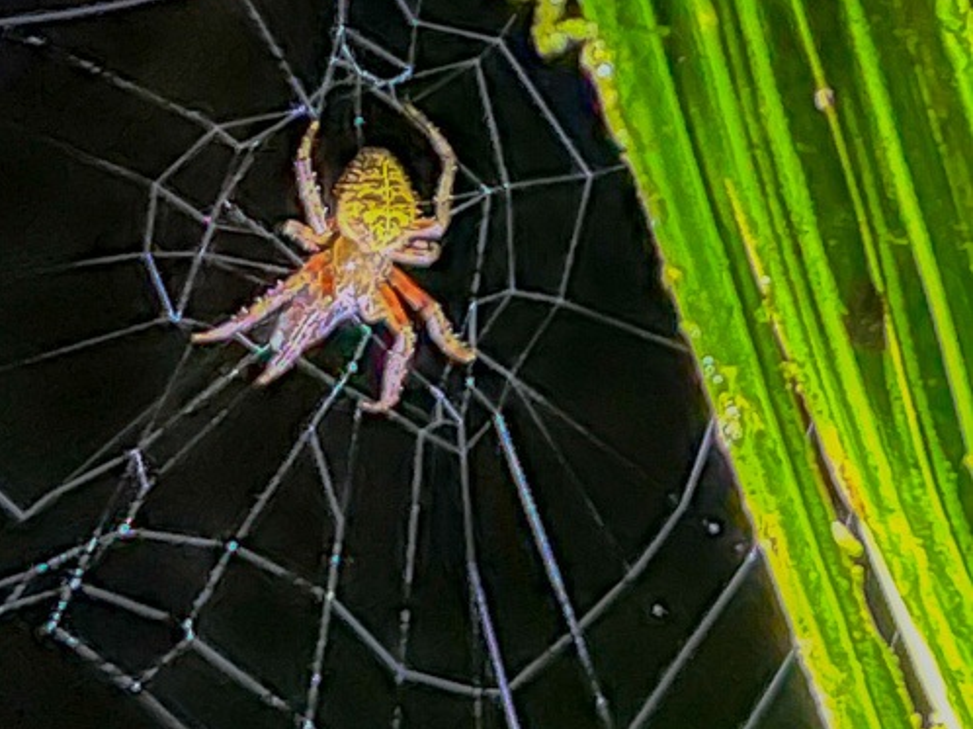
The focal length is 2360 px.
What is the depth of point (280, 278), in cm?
14.5
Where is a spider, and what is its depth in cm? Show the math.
Location: (358, 264)
Opposite edges: (260, 385), (424, 120)
Size in the image = sqrt((424 - 260)^2 + (385 - 120)^2) = 312 px
Real size ≈ 1.9 cm
Depth = focal length * real size / size in the image = 2360 * 1.9 / 312 = 14.4 cm
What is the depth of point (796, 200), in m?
0.13
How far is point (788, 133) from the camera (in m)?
0.13
